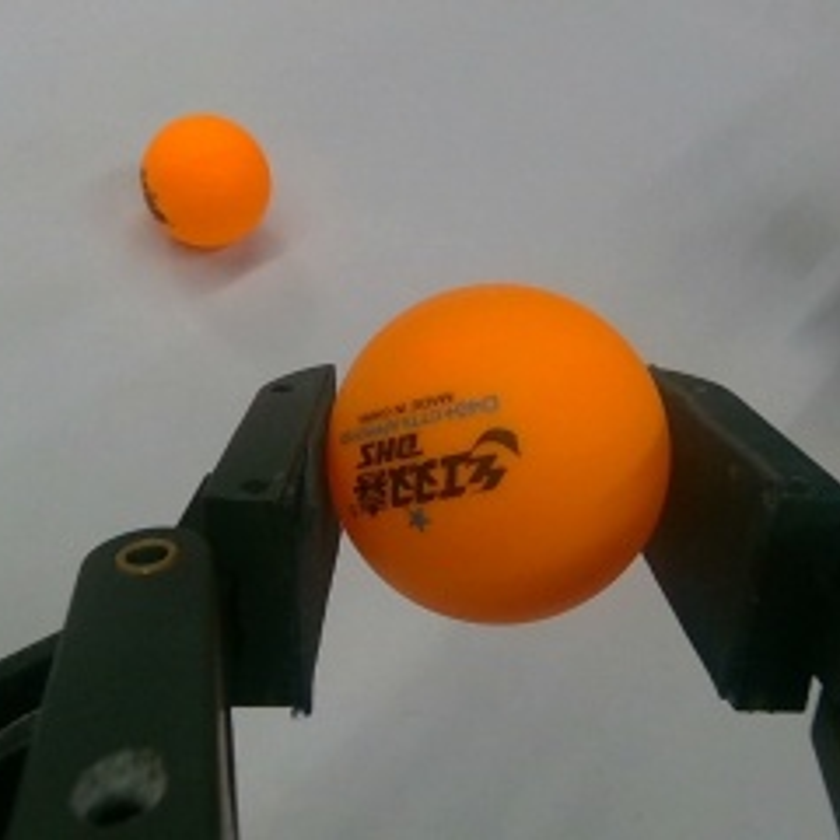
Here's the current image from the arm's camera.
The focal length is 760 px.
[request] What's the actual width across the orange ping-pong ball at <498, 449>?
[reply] ~0.04 metres
